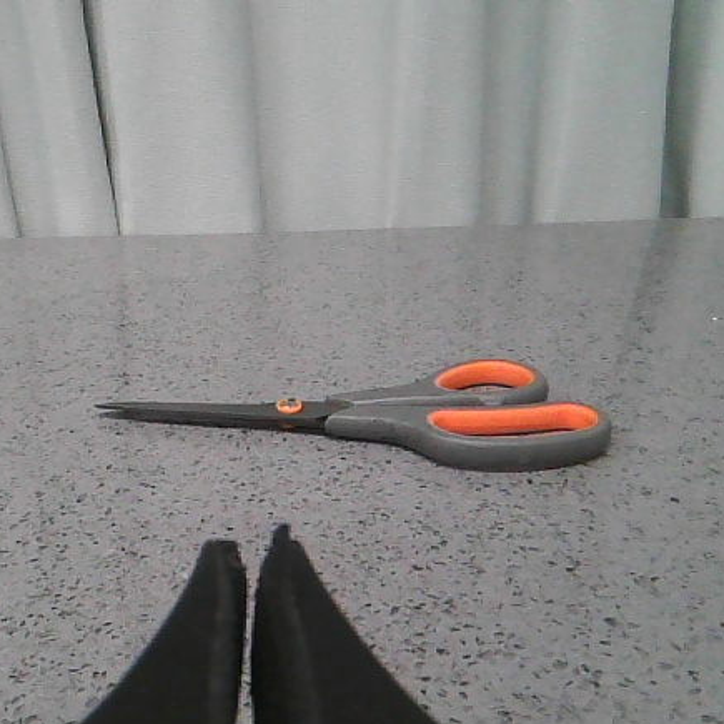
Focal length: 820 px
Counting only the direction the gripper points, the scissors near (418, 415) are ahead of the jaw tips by 19.4 centimeters.
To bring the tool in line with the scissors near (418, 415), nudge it right.
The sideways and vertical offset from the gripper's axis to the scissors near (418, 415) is 6.8 centimeters to the right and 5.8 centimeters down.
